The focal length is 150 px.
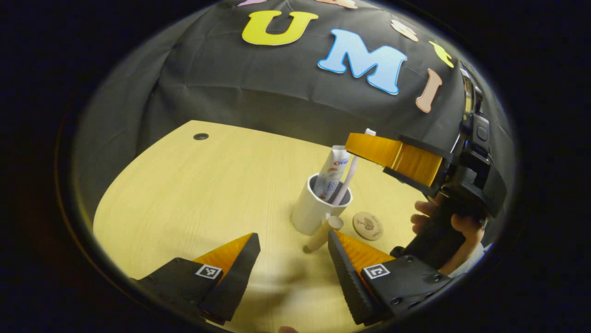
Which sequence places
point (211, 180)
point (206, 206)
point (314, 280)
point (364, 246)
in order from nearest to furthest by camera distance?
1. point (364, 246)
2. point (314, 280)
3. point (206, 206)
4. point (211, 180)

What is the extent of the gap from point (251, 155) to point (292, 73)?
413 millimetres

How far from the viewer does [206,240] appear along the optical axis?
7.80 inches

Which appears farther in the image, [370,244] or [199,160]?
[199,160]

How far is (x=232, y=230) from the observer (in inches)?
9.30

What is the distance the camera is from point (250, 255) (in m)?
0.114

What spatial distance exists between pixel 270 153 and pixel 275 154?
18 millimetres

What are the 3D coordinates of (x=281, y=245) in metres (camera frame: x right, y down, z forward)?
(-0.026, 0.158, 0.241)

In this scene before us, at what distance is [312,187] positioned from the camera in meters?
0.272

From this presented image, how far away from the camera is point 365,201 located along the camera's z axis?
0.417 metres

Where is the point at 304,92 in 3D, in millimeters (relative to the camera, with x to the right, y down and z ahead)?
(35, -368, 535)

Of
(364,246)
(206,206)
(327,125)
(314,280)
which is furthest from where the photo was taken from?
(327,125)

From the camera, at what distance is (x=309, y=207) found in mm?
235

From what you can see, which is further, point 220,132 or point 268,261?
point 220,132

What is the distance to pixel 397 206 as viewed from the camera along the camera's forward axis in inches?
17.56

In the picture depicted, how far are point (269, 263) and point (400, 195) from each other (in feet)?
1.940

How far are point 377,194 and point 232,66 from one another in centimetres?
83.4

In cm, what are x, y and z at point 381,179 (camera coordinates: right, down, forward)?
(38.1, 4.6, 58.0)

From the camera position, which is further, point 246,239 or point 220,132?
point 220,132

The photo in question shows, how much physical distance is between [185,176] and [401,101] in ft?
3.107

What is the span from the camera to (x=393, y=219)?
37.7 centimetres

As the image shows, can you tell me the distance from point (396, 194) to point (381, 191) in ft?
0.324

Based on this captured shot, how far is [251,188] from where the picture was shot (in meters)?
0.338
